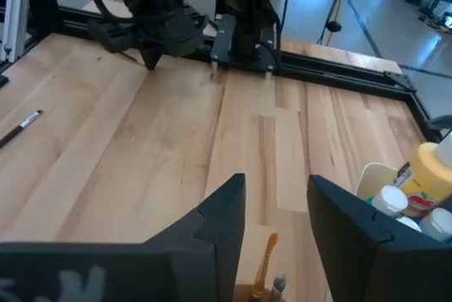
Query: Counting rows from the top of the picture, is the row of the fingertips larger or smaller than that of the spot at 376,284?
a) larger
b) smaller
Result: b
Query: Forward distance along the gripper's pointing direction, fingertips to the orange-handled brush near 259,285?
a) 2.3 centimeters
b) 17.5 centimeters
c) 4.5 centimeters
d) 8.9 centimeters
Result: a
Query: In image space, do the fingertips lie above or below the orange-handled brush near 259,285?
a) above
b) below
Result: a
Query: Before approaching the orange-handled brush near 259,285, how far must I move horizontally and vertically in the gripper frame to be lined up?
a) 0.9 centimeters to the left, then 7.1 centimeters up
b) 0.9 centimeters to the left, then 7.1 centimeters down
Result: b
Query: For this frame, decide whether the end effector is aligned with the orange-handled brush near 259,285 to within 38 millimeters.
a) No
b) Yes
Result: a
